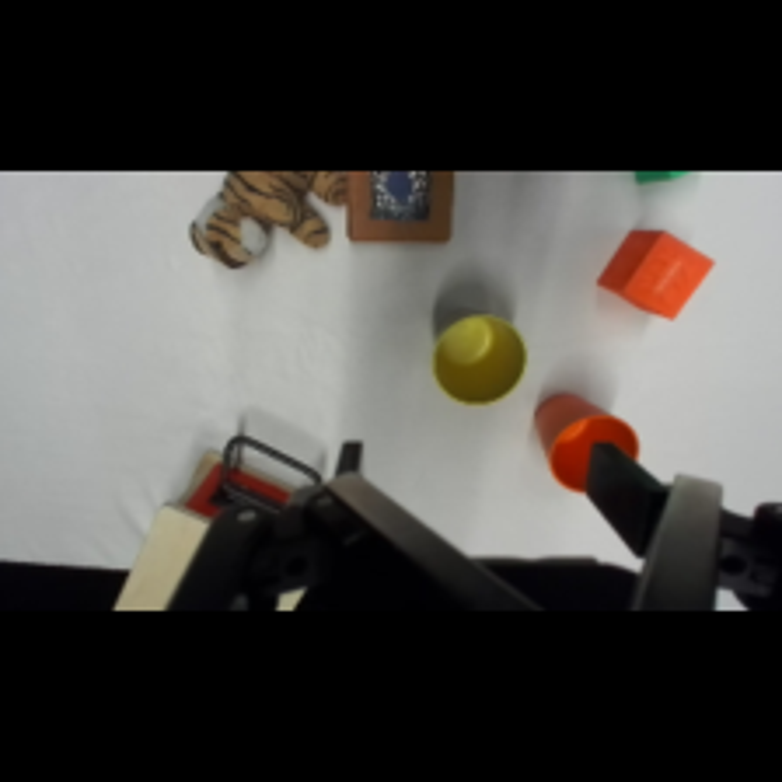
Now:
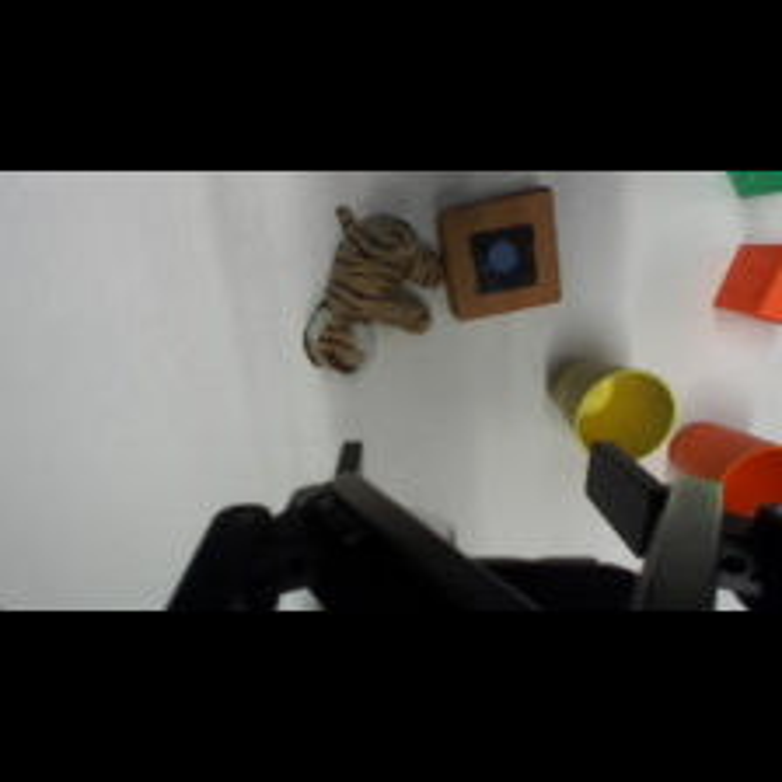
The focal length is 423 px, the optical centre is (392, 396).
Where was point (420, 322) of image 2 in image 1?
[316, 236]
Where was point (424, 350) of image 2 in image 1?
[321, 269]
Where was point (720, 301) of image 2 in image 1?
[604, 281]
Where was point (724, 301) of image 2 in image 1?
[607, 281]
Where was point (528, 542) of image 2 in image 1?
[395, 478]
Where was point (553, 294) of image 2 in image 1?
[442, 234]
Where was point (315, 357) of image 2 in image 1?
[200, 245]
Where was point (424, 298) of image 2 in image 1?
[325, 214]
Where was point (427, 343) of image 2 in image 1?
[322, 259]
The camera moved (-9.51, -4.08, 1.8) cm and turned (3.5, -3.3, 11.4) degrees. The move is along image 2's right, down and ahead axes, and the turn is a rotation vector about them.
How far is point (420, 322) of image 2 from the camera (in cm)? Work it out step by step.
In image 1: (316, 236)
Lens distortion: small
Corrected for the turn = (316, 236) rotated by (-3.5, 3.3, -11.4) degrees = (315, 281)
Parallax in x = 315 - 420 = -105 px
Pixels from centre = 315 - 392 = -77 px
Depth = (focal length · move right - pixels from centre · move ahead) / parallax = (423 · (-9.51) - (-77) · 1.8) / (-105) = (-4022.73 - (-138.6)) / (-105) = -3884.13 / (-105) = 37.0 cm
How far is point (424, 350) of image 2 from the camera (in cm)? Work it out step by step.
In image 1: (321, 269)
Lens distortion: small
Corrected for the turn = (321, 269) rotated by (-3.5, 3.3, -11.4) degrees = (326, 311)
Parallax in x = 326 - 424 = -98 px
Pixels from centre = 326 - 392 = -66 px
Depth = (focal length · move right - pixels from centre · move ahead) / parallax = (423 · (-9.51) - (-66) · 1.8) / (-98) = (-4022.73 - (-118.8)) / (-98) = -3903.93 / (-98) = 39.8 cm
